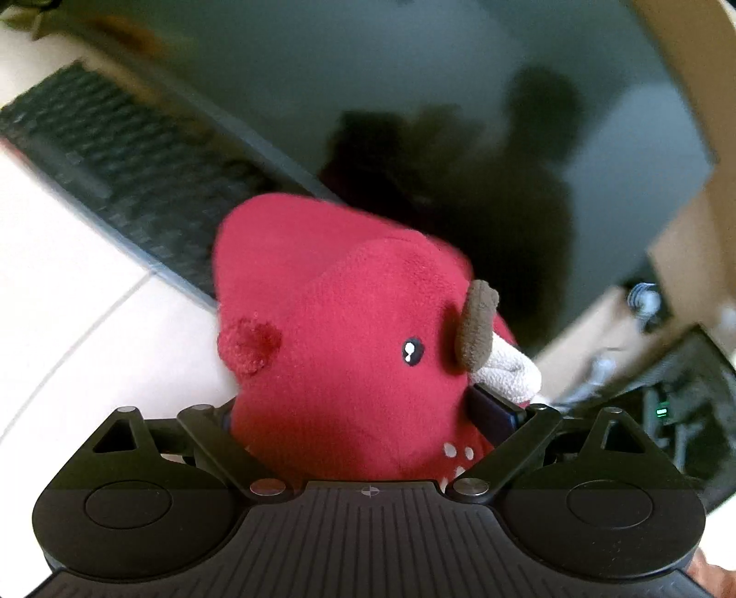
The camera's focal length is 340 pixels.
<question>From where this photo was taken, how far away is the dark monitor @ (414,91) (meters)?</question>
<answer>0.271 m</answer>
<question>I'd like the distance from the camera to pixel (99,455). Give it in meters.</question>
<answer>0.059 m</answer>
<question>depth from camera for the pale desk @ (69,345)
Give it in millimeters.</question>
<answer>162 mm</answer>
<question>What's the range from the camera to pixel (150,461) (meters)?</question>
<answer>0.062 m</answer>
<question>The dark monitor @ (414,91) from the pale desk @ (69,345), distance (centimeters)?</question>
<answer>34.3 cm</answer>
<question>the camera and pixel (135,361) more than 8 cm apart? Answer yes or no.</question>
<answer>yes</answer>
